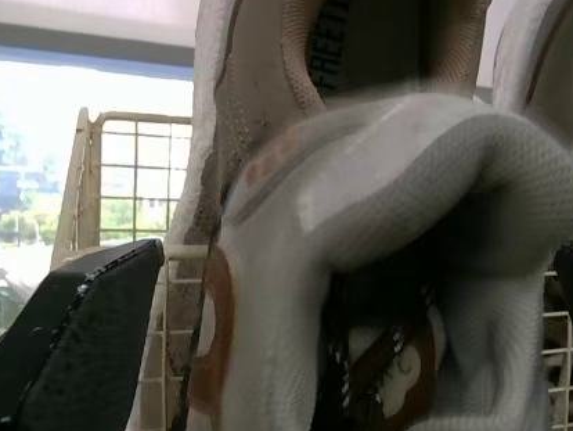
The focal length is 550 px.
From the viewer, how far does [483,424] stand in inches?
3.11

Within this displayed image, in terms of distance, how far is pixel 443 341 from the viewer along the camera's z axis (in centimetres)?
8.7

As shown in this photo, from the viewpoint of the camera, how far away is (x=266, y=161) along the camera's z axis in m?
0.102

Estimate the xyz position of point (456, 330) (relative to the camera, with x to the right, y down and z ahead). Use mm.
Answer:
(27, 18, 87)

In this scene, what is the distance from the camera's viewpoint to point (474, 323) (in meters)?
0.085

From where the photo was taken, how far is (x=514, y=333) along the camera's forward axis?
84 mm

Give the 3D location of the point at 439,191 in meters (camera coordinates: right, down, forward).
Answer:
(0.020, -0.003, 0.071)

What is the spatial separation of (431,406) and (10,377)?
0.191 ft

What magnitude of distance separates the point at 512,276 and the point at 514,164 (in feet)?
0.066

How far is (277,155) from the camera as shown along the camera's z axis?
0.099m

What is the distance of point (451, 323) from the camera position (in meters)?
0.087

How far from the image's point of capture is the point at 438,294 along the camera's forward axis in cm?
8.9

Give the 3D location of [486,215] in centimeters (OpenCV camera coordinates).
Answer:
(3.0, 0.0, 8.1)

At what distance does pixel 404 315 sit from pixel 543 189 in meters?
0.029

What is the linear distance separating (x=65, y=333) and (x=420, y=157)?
0.049 meters

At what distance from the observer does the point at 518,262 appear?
3.25 inches

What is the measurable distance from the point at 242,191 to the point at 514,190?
0.049 metres
